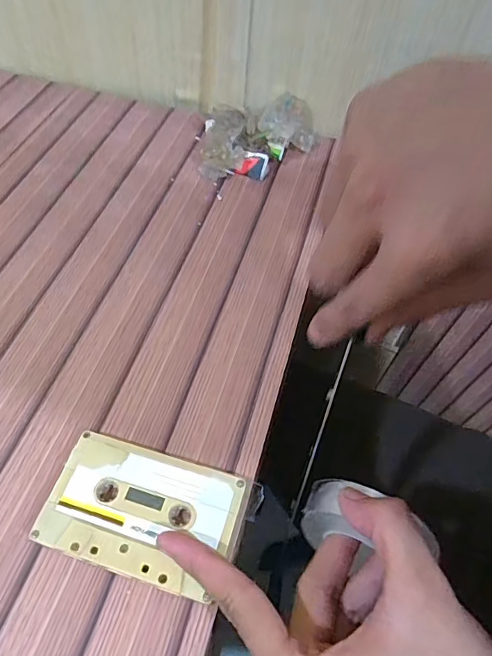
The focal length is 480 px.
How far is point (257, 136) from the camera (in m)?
0.433
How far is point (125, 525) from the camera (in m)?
0.254
